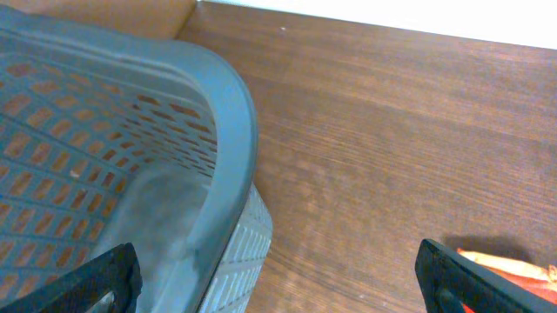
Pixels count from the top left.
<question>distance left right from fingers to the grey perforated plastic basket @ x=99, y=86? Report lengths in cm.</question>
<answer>Approximately 14.7 cm left.</answer>
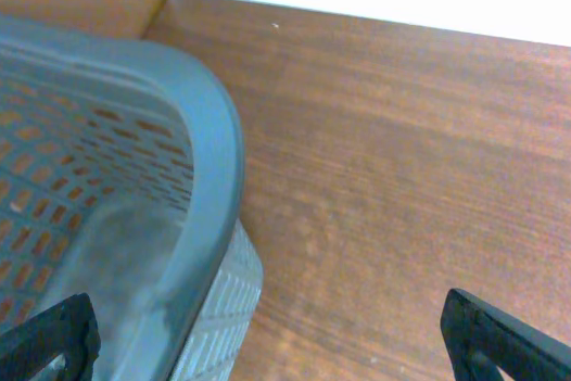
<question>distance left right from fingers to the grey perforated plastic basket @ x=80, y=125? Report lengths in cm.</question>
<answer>Approximately 13.8 cm left.</answer>
